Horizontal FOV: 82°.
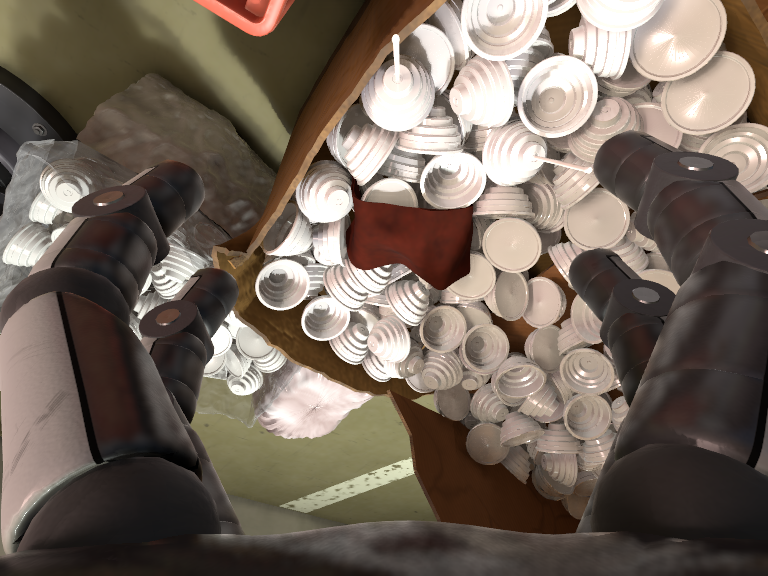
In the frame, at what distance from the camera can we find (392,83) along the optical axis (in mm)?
410

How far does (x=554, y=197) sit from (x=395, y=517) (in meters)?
2.270

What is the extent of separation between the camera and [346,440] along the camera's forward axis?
180.0 centimetres

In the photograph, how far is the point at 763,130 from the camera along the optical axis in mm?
450

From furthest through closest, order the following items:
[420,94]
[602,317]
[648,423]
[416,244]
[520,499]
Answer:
[520,499]
[416,244]
[420,94]
[602,317]
[648,423]

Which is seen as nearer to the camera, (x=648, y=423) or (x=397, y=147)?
(x=648, y=423)

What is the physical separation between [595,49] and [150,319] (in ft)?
1.474

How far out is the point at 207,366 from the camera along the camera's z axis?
80.5 centimetres

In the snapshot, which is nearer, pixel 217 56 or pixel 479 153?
pixel 479 153

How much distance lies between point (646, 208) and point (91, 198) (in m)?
0.129

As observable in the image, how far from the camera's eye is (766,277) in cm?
6.4

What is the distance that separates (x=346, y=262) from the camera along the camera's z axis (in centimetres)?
57.7

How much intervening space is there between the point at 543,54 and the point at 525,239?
0.204 m

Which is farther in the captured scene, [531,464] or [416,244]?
[531,464]

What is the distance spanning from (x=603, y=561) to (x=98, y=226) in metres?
0.101

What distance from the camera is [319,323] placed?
695 mm

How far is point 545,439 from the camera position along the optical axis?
724 millimetres

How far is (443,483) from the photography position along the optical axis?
2.064ft

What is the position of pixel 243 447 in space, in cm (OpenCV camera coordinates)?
(-58.5, 66.4, 183.6)

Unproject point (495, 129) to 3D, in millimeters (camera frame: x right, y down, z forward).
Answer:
(119, -169, 471)

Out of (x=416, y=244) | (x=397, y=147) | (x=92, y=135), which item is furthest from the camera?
(x=92, y=135)

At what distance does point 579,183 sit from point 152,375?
1.658 feet

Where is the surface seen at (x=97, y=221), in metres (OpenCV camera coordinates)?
(-0.060, -0.014, 0.093)
